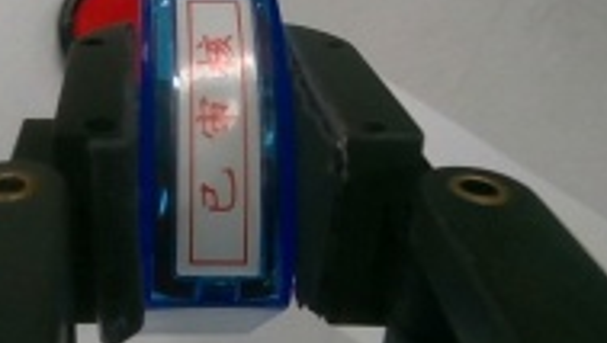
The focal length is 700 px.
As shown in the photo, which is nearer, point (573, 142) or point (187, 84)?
point (187, 84)

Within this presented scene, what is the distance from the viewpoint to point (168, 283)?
0.100 meters

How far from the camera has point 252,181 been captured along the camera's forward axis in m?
0.102

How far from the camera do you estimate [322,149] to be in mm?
93

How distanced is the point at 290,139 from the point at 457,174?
0.026m

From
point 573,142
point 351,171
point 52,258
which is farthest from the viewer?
point 573,142

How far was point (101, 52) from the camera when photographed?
10.4 cm

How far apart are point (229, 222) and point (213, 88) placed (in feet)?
0.065

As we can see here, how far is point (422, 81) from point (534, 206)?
0.230m

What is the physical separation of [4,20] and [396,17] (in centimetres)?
16.9

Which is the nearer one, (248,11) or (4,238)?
(4,238)

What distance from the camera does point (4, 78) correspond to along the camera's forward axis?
0.247 meters

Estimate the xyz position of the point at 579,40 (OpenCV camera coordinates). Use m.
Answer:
(0.123, -0.061, 0.348)

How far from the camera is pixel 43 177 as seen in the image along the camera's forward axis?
0.078 meters

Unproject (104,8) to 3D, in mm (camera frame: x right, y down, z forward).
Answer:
(-77, -64, 261)

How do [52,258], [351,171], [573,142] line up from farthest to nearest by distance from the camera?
[573,142] → [351,171] → [52,258]

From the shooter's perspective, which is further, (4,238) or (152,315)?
(152,315)

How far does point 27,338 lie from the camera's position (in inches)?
2.19

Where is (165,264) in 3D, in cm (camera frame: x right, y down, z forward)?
(-2.0, 1.4, 10.0)

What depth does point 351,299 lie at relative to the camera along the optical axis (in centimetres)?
9.7

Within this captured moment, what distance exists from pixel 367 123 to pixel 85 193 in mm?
37

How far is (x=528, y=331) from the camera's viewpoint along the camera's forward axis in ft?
0.212

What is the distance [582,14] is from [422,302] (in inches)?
12.13
